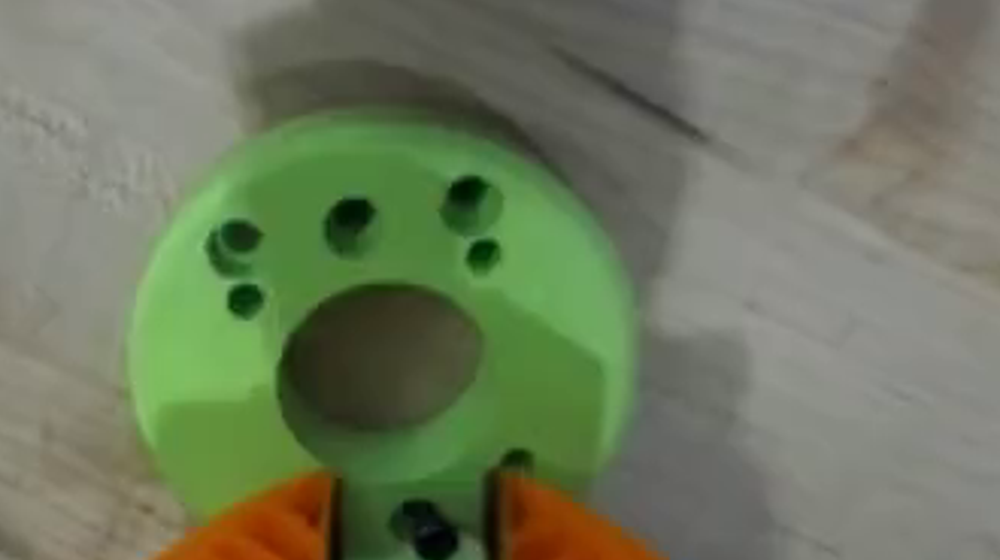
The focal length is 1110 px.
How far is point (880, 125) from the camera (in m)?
0.193
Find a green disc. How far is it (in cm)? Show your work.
Location: (368, 198)
Opposite edges: (159, 248), (617, 441)
Apparent size = sqrt((617 - 159)**2 + (441 - 248)**2) = 497 px
Actual size ~ 8.5 cm
Distance = focal length * actual size / apparent size = 1110 * 8.5 / 497 = 19.0 cm
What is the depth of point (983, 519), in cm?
23.3
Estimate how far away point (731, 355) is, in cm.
21.2
